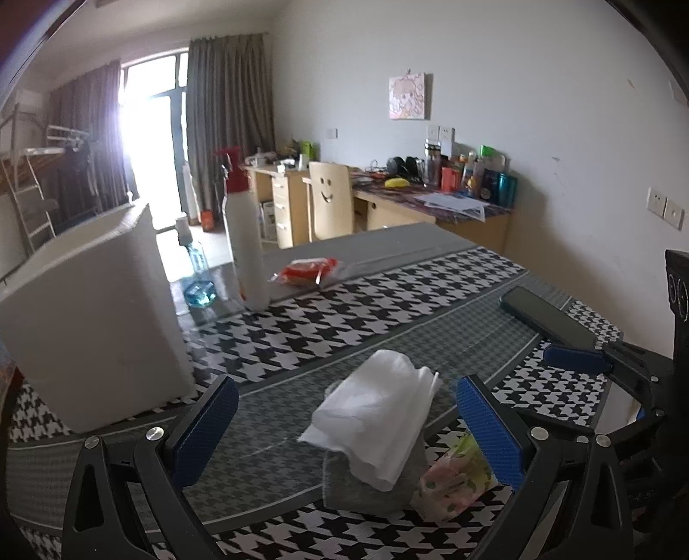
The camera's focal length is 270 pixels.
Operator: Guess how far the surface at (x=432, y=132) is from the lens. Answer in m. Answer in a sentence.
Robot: The camera sees the surface at (x=432, y=132) at a depth of 1.175 meters.
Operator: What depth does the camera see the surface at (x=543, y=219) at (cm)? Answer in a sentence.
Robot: The surface at (x=543, y=219) is at a depth of 86.4 centimeters.
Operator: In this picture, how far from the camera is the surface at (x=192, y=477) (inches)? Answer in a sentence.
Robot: Looking through the camera, the surface at (x=192, y=477) is about 2.4 inches away.
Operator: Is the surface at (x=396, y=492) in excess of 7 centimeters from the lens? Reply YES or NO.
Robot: YES
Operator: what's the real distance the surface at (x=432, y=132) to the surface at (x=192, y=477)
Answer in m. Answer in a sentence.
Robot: Measured point to point, the surface at (x=432, y=132) and the surface at (x=192, y=477) are 1.563 meters apart.
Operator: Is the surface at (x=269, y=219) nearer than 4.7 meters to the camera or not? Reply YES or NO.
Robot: YES
